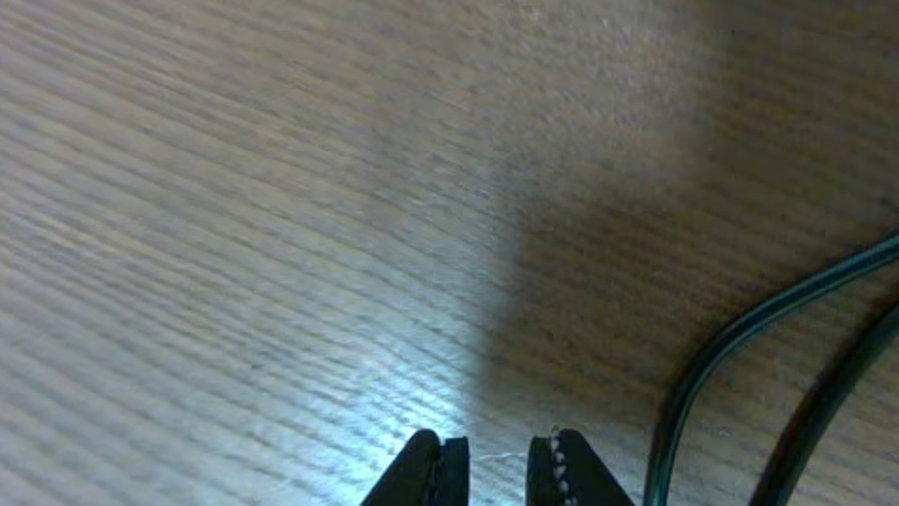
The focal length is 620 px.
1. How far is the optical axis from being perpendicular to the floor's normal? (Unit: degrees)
approximately 78 degrees
